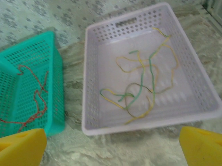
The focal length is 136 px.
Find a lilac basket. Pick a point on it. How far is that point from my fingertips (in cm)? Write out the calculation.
Where the fingertips would meet: at (113, 134), depth ≈ 9.3 cm
Lilac basket: at (90, 79), depth ≈ 36.4 cm
Ahead = object depth − fingertip depth = 36.4 − 9.3 = 27.1 cm
Right of the fingertips ≈ -5.6 cm
Down from the fingertips ≈ -4.5 cm
Straight-line distance = √(ahead² + right² + down²) = √(27.1² + (-5.6)² + (-4.5)²) = 28.0 cm
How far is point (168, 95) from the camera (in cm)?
33.2
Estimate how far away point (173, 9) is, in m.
0.481
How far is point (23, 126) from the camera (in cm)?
40.8
